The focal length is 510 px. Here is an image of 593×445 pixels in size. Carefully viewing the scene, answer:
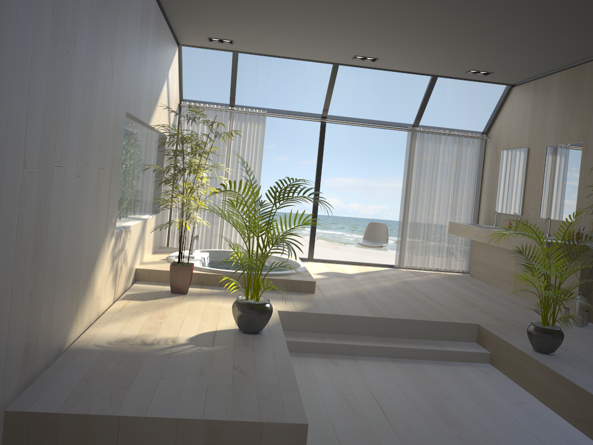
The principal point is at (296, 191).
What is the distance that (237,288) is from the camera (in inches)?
144

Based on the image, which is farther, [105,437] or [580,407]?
[580,407]

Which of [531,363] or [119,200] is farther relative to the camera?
[119,200]

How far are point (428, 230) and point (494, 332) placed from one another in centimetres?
321

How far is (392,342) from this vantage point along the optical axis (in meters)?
4.41

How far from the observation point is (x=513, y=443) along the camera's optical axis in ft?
9.71

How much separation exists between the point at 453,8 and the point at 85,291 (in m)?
3.71

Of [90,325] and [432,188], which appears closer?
[90,325]

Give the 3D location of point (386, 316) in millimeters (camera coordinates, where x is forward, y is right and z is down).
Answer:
(4606, 809, 1122)

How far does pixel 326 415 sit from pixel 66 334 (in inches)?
64.7

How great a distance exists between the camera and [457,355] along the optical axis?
4.35 m

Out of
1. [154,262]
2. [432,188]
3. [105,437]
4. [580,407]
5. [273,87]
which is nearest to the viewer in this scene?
[105,437]

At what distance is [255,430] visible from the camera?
7.76 ft

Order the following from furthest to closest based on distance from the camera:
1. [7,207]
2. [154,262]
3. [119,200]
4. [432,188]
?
[432,188]
[154,262]
[119,200]
[7,207]

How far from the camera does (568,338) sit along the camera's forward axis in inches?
175

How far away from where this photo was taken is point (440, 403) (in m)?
3.44

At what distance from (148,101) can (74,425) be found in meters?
3.32

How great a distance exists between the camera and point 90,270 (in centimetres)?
348

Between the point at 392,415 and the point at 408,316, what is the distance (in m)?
1.60

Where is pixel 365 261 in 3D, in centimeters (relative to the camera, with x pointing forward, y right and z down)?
(1779, 238, 242)

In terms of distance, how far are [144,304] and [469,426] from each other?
8.59 feet

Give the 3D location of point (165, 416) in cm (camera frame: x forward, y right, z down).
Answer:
(234, -60, 102)

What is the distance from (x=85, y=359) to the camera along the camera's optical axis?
9.59 feet
